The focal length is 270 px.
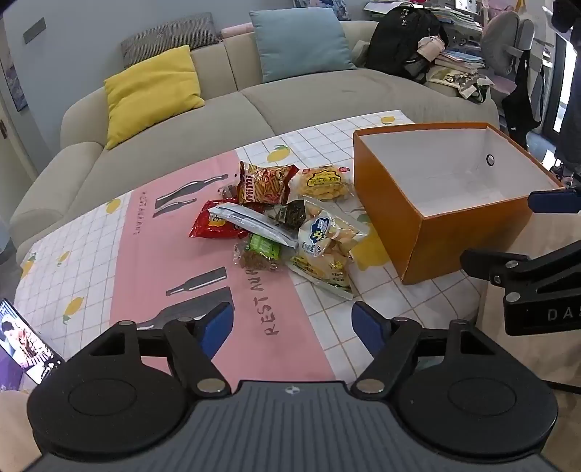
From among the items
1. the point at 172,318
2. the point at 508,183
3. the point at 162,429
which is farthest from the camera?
the point at 508,183

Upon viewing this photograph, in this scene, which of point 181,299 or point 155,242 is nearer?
point 181,299

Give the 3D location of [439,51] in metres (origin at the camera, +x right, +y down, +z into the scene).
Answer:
(0.639, -0.837, 0.831)

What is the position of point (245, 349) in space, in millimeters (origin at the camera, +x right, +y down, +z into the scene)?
(-56, 126, 303)

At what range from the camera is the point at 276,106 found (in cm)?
83.7

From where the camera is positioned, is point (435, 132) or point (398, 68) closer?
point (435, 132)

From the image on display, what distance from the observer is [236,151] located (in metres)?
0.64

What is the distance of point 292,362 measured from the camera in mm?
285

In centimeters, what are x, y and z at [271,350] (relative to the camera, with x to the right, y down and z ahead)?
(-2.6, 12.5, 29.9)

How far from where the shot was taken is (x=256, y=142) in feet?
2.17

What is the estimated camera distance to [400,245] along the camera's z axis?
313mm

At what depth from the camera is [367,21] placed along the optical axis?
1.14 m

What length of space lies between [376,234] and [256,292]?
0.19 metres

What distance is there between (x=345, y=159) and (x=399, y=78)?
0.72 m

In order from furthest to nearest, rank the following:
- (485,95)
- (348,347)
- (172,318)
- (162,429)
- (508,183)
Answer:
(485,95)
(508,183)
(172,318)
(348,347)
(162,429)

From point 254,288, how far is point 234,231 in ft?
0.32

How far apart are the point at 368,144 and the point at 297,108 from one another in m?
0.48

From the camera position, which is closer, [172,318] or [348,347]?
[348,347]

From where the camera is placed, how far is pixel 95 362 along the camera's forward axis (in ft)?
0.19

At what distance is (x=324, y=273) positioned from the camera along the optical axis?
32.9 centimetres

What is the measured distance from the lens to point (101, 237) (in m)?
0.50

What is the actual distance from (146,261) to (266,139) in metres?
0.43

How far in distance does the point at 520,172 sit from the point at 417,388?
1.619 feet
